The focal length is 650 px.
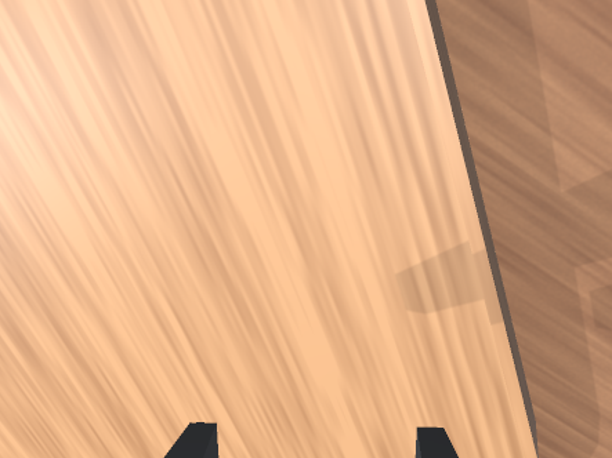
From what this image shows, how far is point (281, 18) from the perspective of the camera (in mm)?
103

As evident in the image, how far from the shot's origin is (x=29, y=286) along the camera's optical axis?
5.85 inches

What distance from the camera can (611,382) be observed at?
13.0cm

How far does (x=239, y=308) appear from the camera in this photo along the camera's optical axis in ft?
0.45

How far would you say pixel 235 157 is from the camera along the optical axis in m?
0.12

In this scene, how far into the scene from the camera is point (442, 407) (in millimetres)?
140

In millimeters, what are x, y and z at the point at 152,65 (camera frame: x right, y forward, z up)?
(-26, 112, 28)

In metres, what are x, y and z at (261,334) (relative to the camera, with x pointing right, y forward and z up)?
(-0.009, 0.141, -0.022)

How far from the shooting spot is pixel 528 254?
0.12 meters

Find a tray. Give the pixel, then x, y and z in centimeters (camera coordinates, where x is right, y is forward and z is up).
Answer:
(167, 189), at (-2.6, 12.6, 0.8)

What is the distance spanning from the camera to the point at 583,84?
10.0 cm

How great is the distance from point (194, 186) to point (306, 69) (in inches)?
1.29
